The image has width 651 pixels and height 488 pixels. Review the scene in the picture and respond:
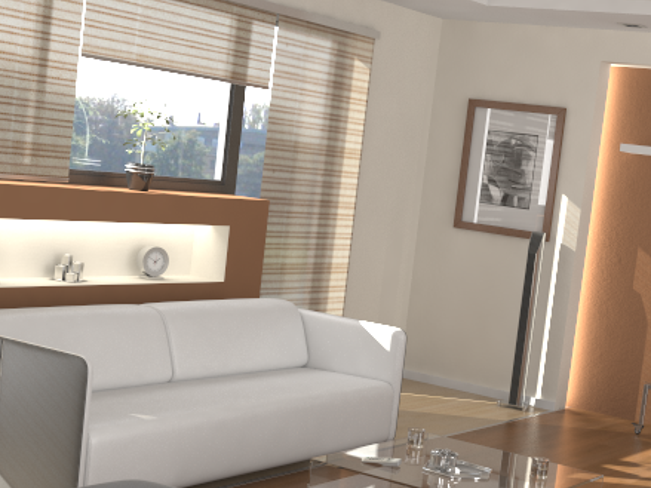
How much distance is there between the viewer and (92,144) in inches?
277

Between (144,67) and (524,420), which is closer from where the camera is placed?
(144,67)

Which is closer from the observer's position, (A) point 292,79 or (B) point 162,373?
(B) point 162,373

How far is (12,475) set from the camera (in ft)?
17.2

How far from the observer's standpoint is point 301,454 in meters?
6.21

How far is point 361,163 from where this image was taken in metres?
8.57

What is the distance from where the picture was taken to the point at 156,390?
601cm

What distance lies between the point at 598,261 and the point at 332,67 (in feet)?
7.20

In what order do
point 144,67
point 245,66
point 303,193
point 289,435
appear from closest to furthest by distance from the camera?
point 289,435 → point 144,67 → point 245,66 → point 303,193

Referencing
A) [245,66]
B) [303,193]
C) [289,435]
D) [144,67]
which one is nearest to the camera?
[289,435]

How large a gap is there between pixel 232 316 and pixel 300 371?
507mm

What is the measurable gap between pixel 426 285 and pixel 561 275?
1047 millimetres

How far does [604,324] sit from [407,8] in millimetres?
2466

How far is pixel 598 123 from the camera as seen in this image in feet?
28.0

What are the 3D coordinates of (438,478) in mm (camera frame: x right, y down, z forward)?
(445, 931, 5175)

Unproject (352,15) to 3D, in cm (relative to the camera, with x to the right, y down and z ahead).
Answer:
(17, -141, 828)

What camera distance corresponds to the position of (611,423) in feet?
27.4

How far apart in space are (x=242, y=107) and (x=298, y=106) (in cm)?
33

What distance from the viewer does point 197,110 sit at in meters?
7.64

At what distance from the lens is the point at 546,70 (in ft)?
28.4

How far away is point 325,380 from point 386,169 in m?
2.48

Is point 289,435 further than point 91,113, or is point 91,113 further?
point 91,113

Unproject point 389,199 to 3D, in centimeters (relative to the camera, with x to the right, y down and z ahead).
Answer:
(43, -30, 888)
